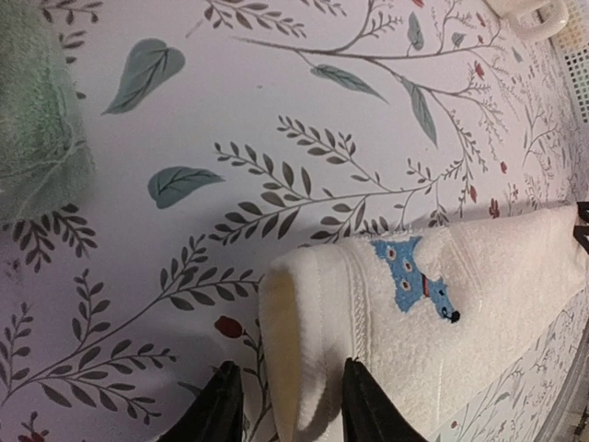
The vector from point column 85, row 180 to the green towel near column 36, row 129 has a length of 2.3 centimetres.
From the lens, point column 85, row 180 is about 7.2 centimetres away.
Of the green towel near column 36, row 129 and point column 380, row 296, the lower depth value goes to the green towel near column 36, row 129.
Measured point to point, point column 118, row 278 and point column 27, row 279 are 2.9 centimetres apart.
